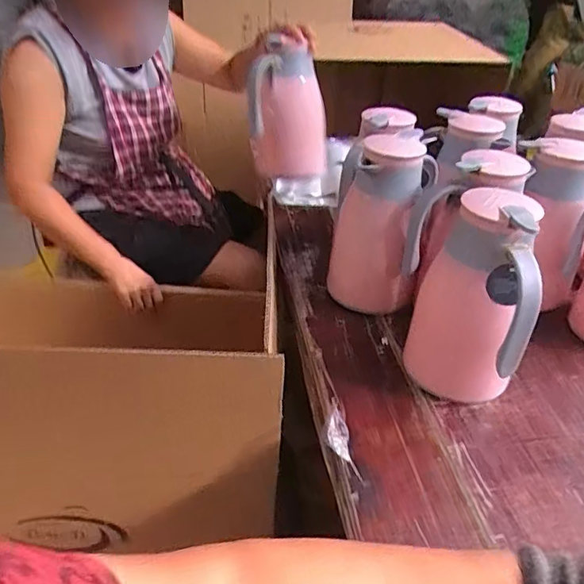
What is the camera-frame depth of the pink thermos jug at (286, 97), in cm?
106.7
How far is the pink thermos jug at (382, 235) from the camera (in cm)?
82.0
